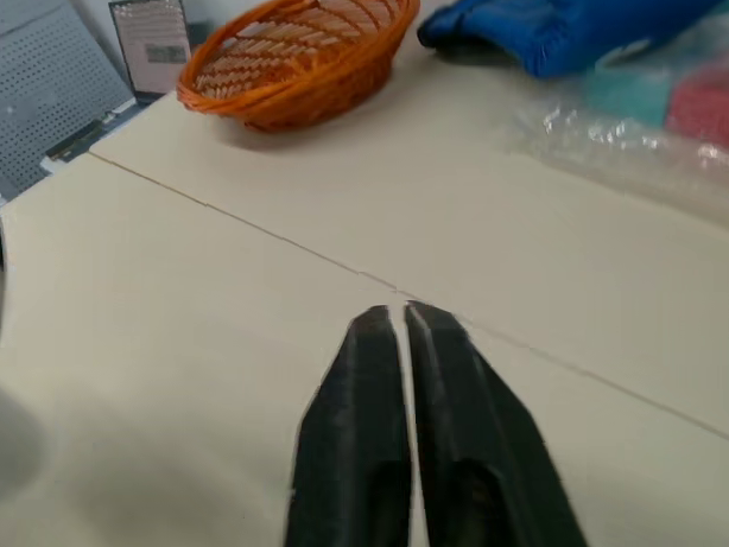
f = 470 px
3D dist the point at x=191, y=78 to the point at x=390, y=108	9.4 inches
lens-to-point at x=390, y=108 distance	19.3 inches
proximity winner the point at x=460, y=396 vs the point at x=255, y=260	The point at x=460, y=396
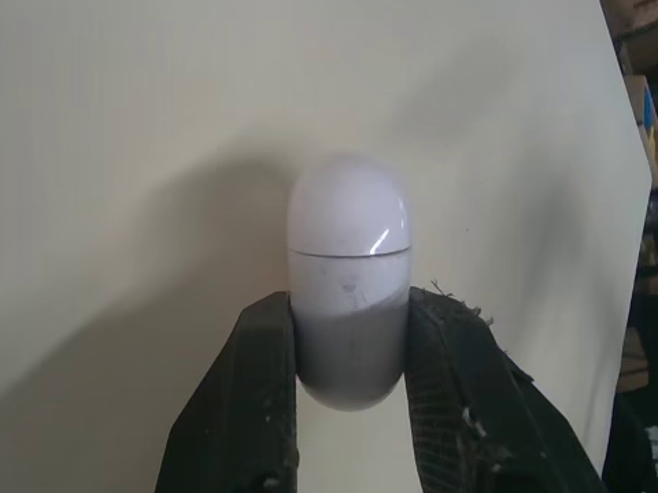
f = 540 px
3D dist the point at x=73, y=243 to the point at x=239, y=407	1.7 inches
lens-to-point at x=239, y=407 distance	2.5 inches
